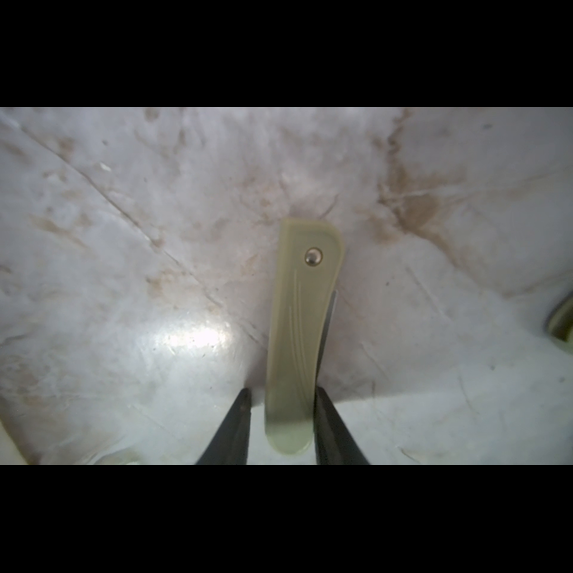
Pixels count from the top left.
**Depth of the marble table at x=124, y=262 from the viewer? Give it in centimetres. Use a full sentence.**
From the lens, the marble table at x=124, y=262 is about 7.6 cm away.

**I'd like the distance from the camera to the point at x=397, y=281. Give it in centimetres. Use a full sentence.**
The range from the camera to the point at x=397, y=281 is 7.7 cm.

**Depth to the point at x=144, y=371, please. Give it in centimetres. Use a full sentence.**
The z-distance from the camera to the point at x=144, y=371 is 9.3 cm.

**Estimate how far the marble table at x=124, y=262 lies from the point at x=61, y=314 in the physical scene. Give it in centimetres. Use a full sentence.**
The 3D distance between the point at x=61, y=314 and the marble table at x=124, y=262 comes to 3.8 cm.

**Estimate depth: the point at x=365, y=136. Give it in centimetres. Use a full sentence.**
The point at x=365, y=136 appears at a camera distance of 6.2 cm.

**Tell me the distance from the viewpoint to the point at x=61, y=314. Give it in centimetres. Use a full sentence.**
The picture puts the point at x=61, y=314 at a depth of 8.3 cm.

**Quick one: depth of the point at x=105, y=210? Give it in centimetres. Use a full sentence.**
The point at x=105, y=210 appears at a camera distance of 7.0 cm.

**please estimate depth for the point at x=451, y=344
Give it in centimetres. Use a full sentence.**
The camera depth at the point at x=451, y=344 is 8.6 cm.

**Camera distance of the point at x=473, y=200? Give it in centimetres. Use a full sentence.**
The point at x=473, y=200 appears at a camera distance of 6.8 cm.

